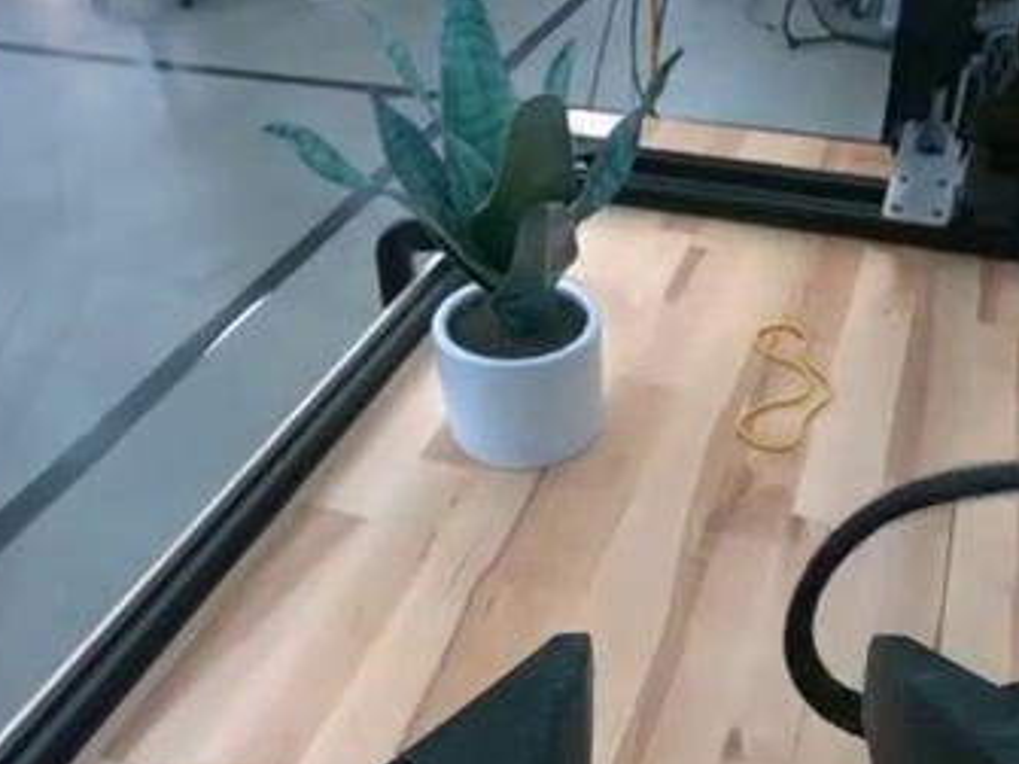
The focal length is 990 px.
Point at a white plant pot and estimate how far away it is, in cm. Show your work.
Pixel: (524, 403)
Endpoints: (441, 381), (599, 371)
Size in pixels = sqrt((599 - 441)^2 + (381 - 371)^2) = 158 px
Actual size: about 7.9 cm
Depth = focal length * actual size / size in pixels = 990 * 7.9 / 158 = 49.5 cm
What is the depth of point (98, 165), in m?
2.46
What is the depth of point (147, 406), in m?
1.89
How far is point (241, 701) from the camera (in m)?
0.41
